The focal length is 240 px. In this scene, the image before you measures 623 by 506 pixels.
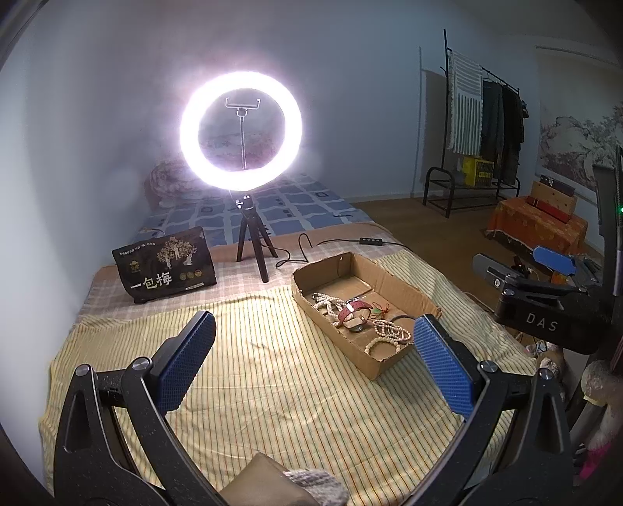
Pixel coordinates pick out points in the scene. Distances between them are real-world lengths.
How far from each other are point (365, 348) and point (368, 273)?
0.626ft

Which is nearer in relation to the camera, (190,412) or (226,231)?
(190,412)

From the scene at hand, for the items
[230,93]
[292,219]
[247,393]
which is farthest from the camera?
[292,219]

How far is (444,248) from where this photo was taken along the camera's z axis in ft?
4.471

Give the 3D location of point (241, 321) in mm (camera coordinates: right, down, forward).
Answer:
(-140, 150, 445)

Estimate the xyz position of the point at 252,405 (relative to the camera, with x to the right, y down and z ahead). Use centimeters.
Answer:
(-8.7, 23.6, 29.0)

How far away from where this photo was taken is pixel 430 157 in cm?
213.9

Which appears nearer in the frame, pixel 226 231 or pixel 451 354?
pixel 451 354

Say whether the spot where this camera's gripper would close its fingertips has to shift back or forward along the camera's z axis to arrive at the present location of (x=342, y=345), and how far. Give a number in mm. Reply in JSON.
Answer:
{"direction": "forward", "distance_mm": 231}

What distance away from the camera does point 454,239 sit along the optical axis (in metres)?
1.457

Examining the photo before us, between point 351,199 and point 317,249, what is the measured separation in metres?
1.509

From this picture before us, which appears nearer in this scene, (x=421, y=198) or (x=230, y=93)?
(x=230, y=93)

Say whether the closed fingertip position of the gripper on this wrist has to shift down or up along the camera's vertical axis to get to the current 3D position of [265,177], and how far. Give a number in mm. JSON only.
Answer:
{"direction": "up", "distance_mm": 189}

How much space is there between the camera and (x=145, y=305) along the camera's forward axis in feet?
1.525

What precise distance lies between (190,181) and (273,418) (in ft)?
3.908

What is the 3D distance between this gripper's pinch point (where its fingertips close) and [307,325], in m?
0.330

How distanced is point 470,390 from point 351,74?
6.832ft

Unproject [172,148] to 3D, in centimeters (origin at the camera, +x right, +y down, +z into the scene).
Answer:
(-81.2, -56.5, 114.6)

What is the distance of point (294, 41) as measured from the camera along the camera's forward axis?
129.6 centimetres

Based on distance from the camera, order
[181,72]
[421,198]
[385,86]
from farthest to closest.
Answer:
[421,198]
[385,86]
[181,72]

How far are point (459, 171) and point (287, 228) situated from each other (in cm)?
187.2

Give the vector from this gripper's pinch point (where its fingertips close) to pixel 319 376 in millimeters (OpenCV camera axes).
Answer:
(12, 172, 208)

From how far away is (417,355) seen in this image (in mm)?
359

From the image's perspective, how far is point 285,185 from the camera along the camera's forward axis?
1.431 m

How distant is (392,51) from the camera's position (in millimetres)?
1520

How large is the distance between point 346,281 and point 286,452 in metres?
0.388

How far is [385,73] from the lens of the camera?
1.614 meters
